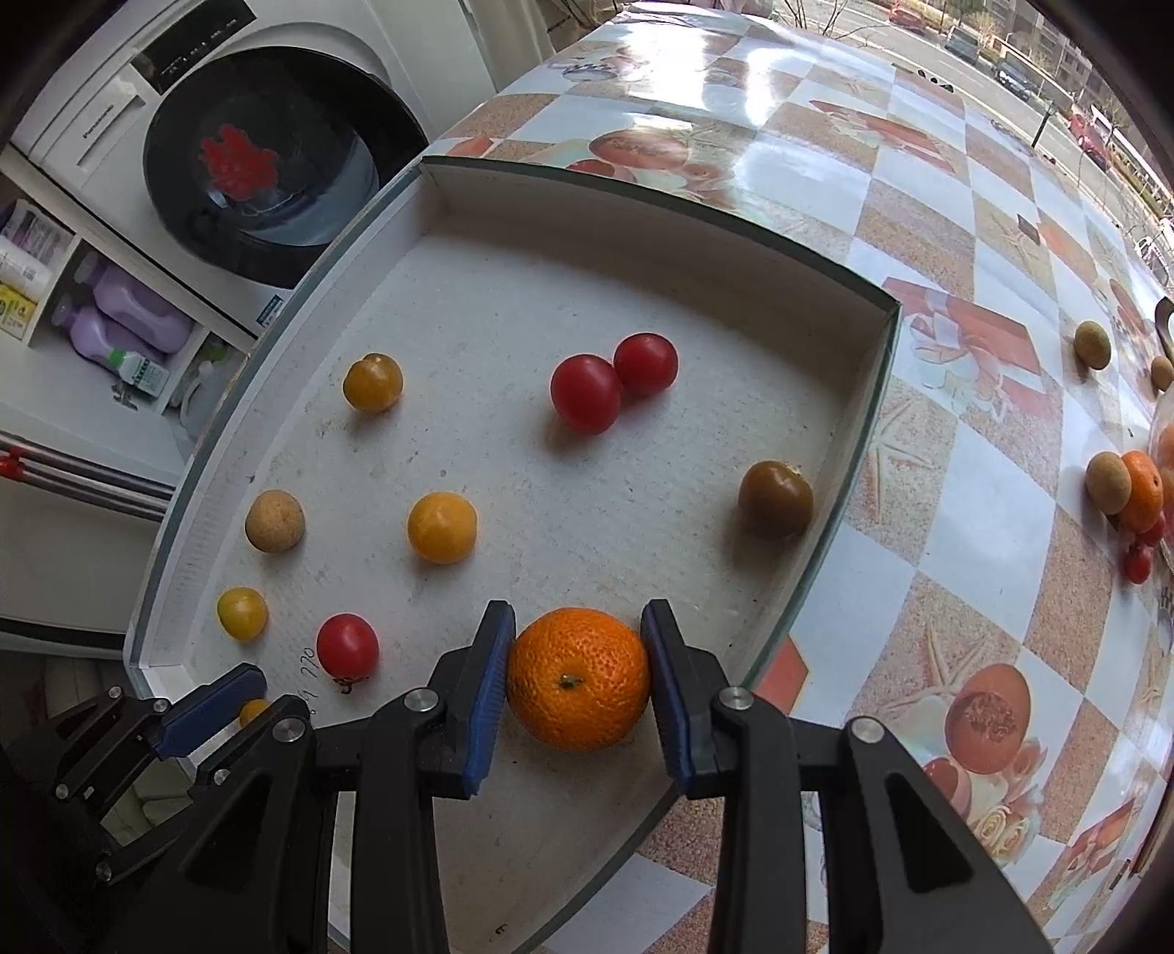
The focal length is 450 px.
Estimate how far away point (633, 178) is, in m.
0.174
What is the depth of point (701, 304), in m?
0.148
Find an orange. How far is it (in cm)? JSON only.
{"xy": [577, 674], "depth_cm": 9.5}
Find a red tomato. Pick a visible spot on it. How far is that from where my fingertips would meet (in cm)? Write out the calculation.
Where the fingertips would meet: pixel (579, 625), depth ≈ 12.9 cm
Red tomato: pixel (585, 385), depth ≈ 12.7 cm
Forward = object depth - fingertip depth = 12.7 - 12.9 = -0.2 cm
Right of the fingertips ≈ 0.2 cm
Down from the fingertips ≈ -7.0 cm
Distance = √(forward² + right² + down²) = √((-0.2)² + 0.2² + (-7.0)²) = 7.0 cm
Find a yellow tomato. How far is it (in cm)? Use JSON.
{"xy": [242, 610], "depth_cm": 13.7}
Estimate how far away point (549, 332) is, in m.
0.156
